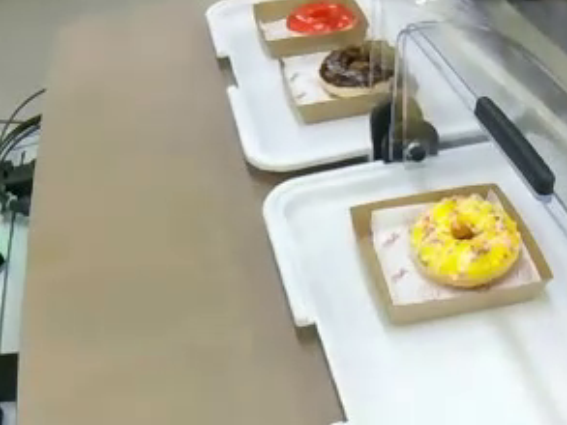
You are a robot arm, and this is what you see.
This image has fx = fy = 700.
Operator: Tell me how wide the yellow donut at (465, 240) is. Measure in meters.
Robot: 0.092
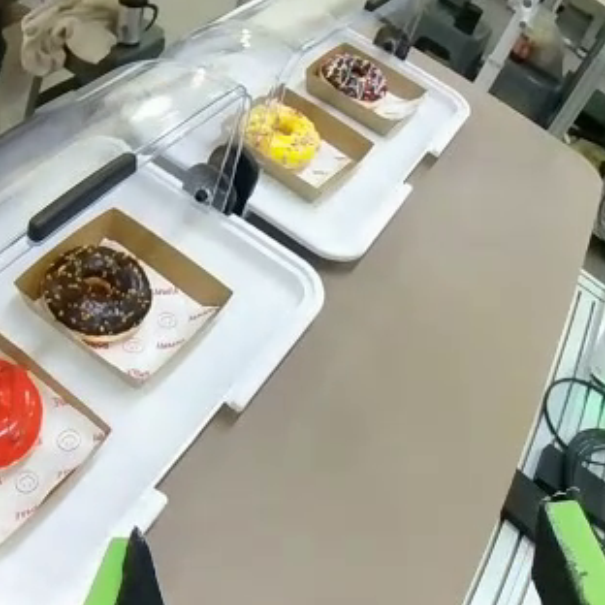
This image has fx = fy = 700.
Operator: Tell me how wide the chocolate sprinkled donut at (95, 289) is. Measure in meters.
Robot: 0.090
